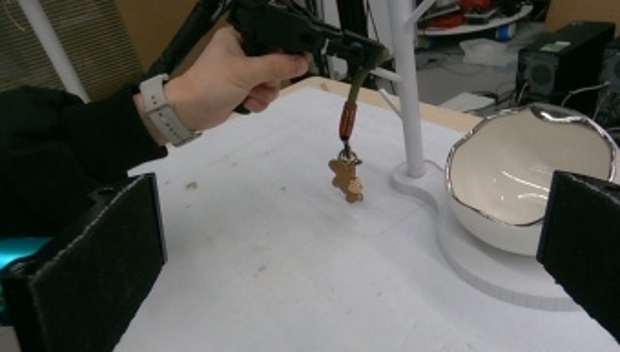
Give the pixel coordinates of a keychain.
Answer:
(345, 148)

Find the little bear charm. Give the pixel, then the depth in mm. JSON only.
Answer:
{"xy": [345, 177], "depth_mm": 426}

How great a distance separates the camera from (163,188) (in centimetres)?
61.8

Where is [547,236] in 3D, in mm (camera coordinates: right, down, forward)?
(51, 13, 85)

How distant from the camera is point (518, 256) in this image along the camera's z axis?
338mm

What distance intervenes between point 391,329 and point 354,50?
241 mm

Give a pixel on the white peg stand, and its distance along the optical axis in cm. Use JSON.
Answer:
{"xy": [405, 62], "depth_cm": 39.5}

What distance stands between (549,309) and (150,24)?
196.6 centimetres

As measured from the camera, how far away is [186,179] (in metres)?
0.622

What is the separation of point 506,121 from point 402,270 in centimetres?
16.8

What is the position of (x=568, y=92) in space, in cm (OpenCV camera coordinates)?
(107.5, -35.0, 164.3)

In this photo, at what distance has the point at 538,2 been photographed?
9.946ft

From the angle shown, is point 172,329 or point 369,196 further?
point 369,196

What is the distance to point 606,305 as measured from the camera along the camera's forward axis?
0.072m

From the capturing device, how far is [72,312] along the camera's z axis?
0.196 feet

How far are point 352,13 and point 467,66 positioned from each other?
1.484 meters

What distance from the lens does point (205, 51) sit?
0.357 metres

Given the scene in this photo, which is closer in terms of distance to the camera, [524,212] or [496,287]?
[496,287]

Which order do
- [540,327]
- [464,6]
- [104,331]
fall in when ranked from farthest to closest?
[464,6]
[540,327]
[104,331]

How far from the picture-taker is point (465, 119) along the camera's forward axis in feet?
1.982
